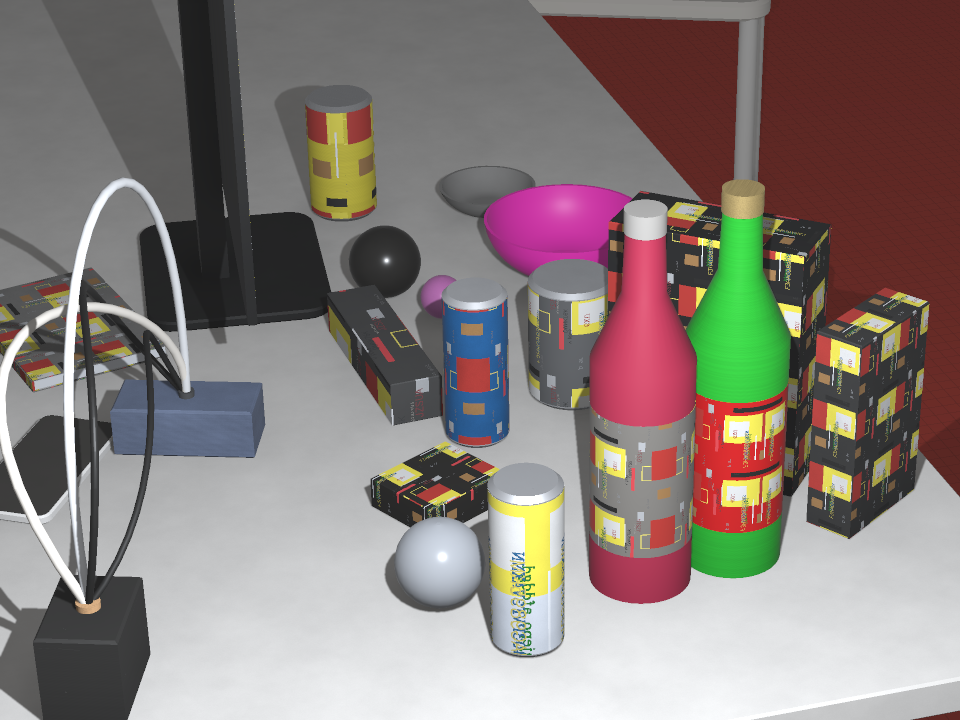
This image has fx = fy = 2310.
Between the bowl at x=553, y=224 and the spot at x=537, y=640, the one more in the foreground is the spot at x=537, y=640.
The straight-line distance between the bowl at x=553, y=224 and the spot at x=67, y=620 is 0.8 meters.
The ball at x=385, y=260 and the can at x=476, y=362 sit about 0.3 meters from each other.
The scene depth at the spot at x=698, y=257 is 1.8 meters.
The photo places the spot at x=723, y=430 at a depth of 1.7 meters.
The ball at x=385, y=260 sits 2.1 meters from the camera.
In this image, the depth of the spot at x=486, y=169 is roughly 2.3 meters.
